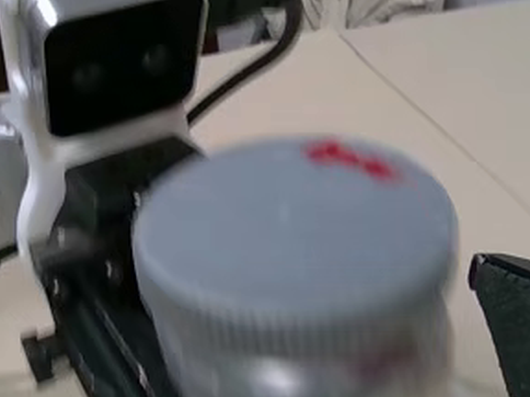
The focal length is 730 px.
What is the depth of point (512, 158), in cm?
48.5
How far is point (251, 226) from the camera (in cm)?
11.8
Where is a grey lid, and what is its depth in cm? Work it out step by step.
Pixel: (286, 247)
Edge pixels: (133, 247), (455, 247)
Size in pixels = 455 - 133 = 322 px
True size ≈ 5.0 cm
Depth = focal length · true size / size in pixels = 730 · 5.0 / 322 = 11.3 cm
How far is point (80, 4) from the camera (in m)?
0.164
